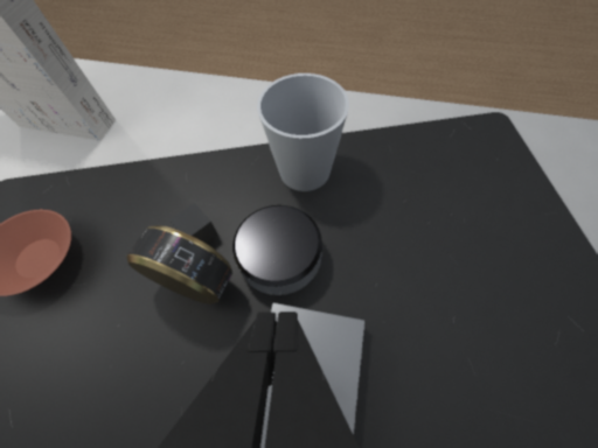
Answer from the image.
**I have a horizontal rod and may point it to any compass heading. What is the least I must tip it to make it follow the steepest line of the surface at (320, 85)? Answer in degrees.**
82 deg

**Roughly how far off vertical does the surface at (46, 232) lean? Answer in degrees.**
49 deg

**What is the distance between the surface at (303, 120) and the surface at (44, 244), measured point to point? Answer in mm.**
306 millimeters

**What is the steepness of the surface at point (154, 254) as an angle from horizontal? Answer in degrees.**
3 deg

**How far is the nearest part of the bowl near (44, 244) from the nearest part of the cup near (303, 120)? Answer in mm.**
218 millimeters

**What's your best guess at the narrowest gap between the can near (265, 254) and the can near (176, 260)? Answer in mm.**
6 millimeters

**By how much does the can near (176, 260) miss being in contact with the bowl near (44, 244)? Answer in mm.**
81 millimeters

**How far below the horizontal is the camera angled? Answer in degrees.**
61 deg

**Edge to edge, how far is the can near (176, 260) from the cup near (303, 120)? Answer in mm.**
112 millimeters

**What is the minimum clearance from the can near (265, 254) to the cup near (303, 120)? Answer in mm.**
36 millimeters

